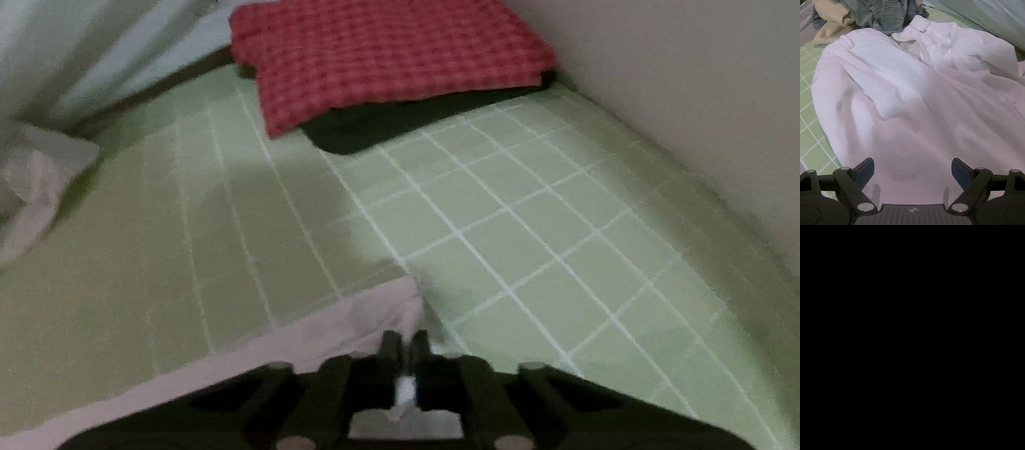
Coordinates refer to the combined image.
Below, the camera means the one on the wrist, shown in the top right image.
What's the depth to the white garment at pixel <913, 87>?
Around 10.3 in.

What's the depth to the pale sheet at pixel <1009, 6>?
Around 12.7 in.

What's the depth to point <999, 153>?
Around 8.6 in.

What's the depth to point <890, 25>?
Around 14.4 in.

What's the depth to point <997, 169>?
Around 8.2 in.

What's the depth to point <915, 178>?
Around 7.7 in.

